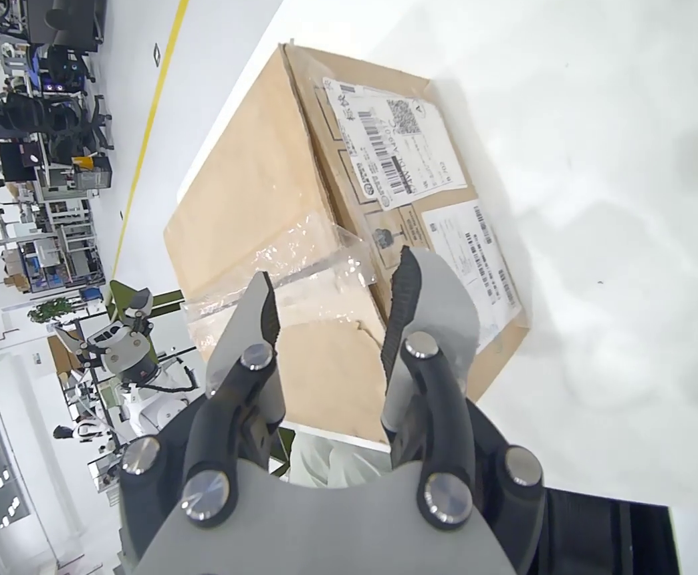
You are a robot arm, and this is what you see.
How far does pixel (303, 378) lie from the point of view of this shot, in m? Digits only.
0.250
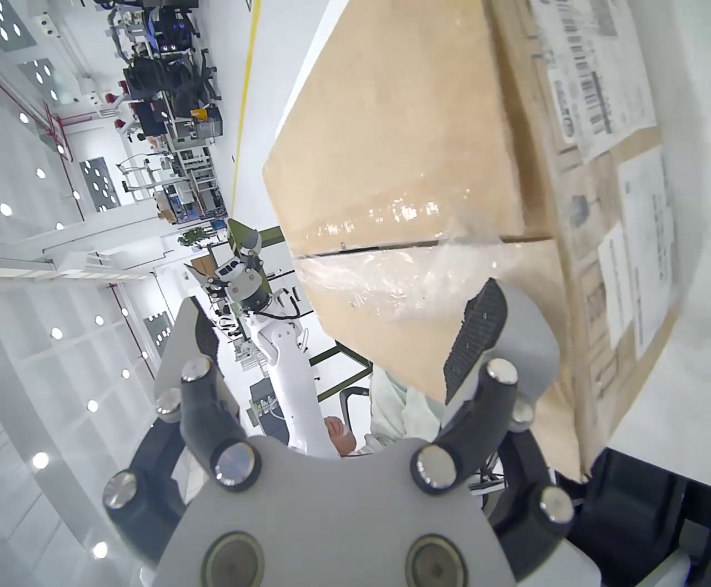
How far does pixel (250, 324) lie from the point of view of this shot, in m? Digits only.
0.527
